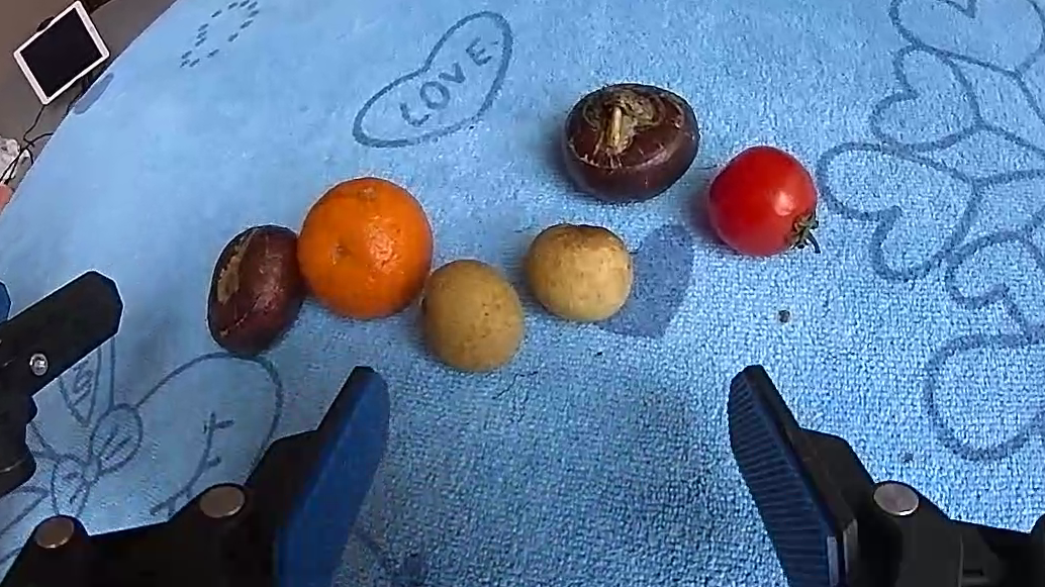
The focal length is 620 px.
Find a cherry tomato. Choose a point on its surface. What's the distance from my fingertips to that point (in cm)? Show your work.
Where the fingertips would meet: at (558, 390), depth ≈ 12.9 cm
Cherry tomato: at (764, 198), depth ≈ 14.9 cm
Ahead = object depth - fingertip depth = 14.9 - 12.9 = 2.0 cm
Right of the fingertips ≈ 5.2 cm
Down from the fingertips ≈ -4.2 cm
Total distance = sqrt(ahead^2 + right^2 + down^2) = sqrt(2.0^2 + 5.2^2 + (-4.2)^2) = 7.0 cm
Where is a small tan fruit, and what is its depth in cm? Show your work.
Position in the image: (472, 316)
Opposite edges: (472, 261), (472, 371)
Apparent size = 371 - 261 = 110 px
True size ≈ 2.7 cm
Depth = focal length * true size / apparent size = 620 * 2.7 / 110 = 15.2 cm
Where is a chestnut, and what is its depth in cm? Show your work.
Position in the image: (630, 134)
Opposite edges: (564, 142), (698, 142)
Apparent size = 698 - 564 = 134 px
True size ≈ 3.9 cm
Depth = focal length * true size / apparent size = 620 * 3.9 / 134 = 18.0 cm
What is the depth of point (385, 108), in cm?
24.3
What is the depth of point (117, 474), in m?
0.154
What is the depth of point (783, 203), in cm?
14.8
